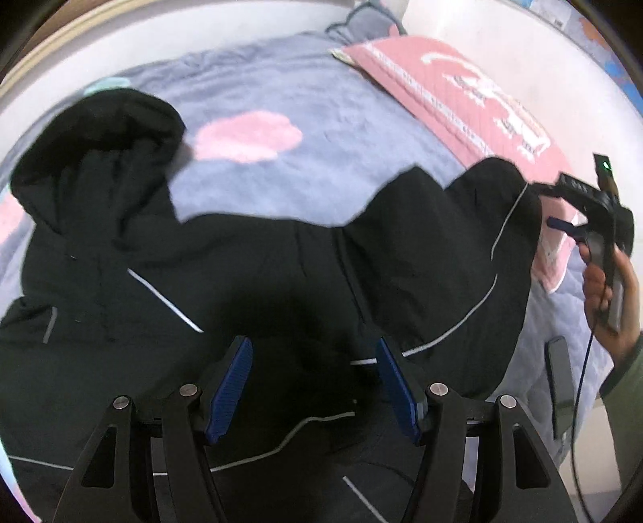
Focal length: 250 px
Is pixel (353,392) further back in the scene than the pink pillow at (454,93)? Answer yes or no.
no

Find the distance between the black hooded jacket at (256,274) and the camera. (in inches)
8.1

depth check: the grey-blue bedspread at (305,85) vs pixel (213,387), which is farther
grey-blue bedspread at (305,85)

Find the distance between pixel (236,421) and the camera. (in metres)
0.151

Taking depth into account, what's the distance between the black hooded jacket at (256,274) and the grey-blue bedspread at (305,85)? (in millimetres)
427

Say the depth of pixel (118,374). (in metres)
0.146

